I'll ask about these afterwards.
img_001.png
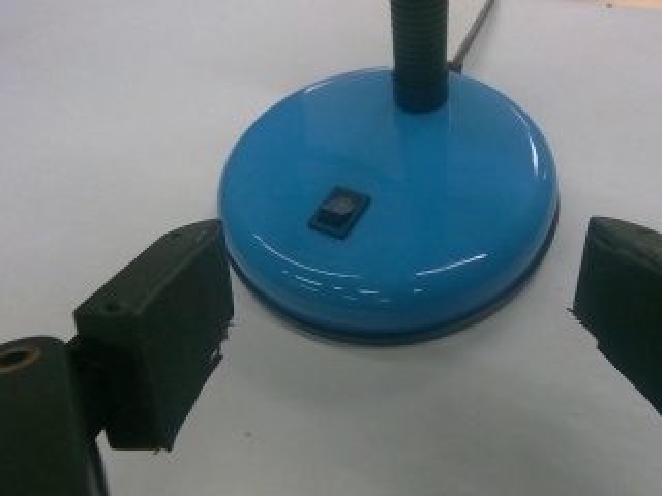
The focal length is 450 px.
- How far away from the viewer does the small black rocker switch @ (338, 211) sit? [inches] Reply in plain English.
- I'd say 6.4 inches.
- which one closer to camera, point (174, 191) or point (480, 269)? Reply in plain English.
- point (480, 269)
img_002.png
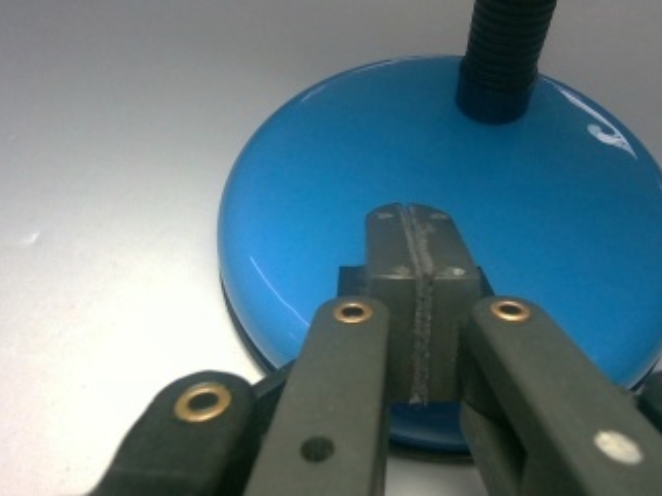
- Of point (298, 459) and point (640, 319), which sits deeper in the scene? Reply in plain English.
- Point (640, 319) is more distant.
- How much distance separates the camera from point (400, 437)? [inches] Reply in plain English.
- It's about 3.7 inches away.
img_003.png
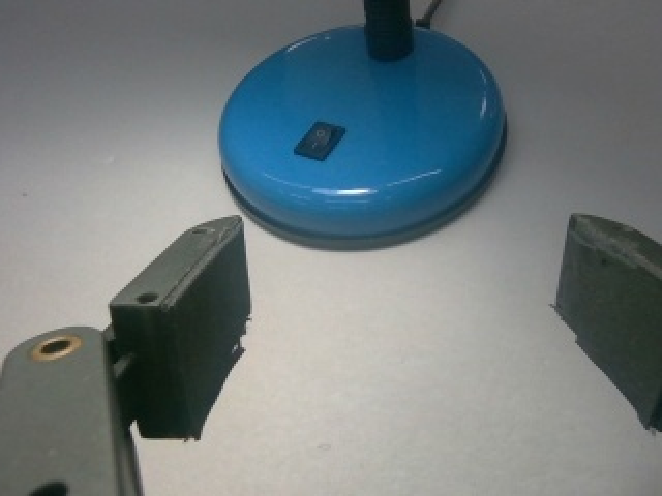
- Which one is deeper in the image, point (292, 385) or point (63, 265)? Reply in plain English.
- The more distant is point (63, 265).
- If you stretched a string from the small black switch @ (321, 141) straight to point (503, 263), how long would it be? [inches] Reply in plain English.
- It's about 3.7 inches.
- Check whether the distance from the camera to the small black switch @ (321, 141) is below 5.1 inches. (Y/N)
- N
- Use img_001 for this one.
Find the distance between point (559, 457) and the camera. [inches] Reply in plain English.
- I'd estimate 5.0 inches.
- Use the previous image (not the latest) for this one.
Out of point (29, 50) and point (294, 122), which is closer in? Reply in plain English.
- Should be point (294, 122).
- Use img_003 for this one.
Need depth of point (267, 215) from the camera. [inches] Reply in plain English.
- 7.9 inches from the camera.
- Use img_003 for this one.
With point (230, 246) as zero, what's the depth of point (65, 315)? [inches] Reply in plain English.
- Around 4.4 inches deeper.
